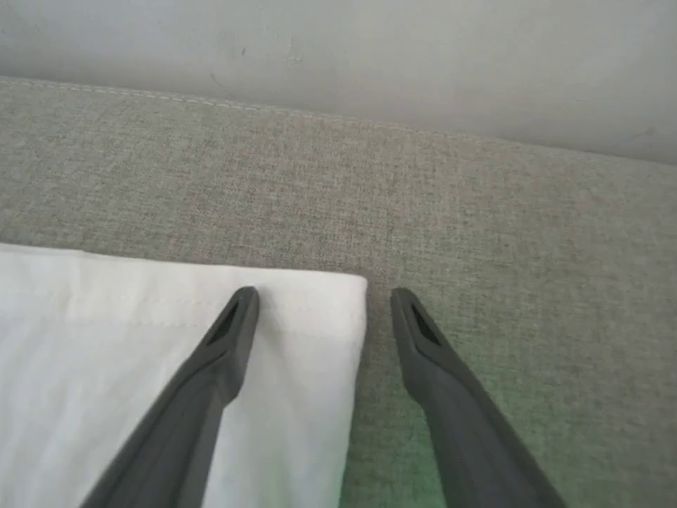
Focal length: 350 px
**How far away from the viewer does point (419, 281) sit in cm?**
~12.7 centimetres

**Please compare point (672, 480) and point (41, 49) and say which is nearer to the camera.**
point (672, 480)

**So how far away from us is point (230, 341) in this picture in cm?**
~8.8 centimetres

